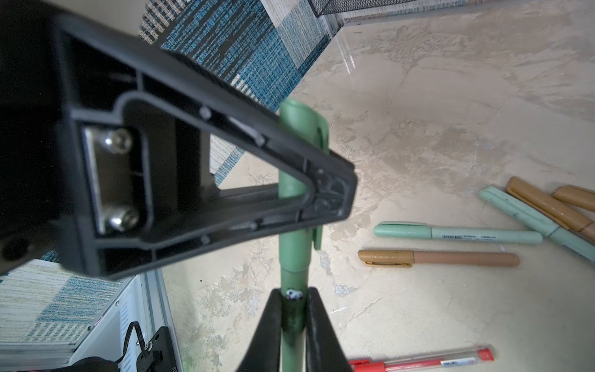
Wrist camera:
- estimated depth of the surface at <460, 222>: 0.221m
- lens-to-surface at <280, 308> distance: 0.080m
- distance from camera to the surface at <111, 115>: 0.052m
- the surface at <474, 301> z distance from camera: 0.188m
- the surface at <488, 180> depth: 0.224m
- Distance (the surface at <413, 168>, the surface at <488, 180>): 0.073m
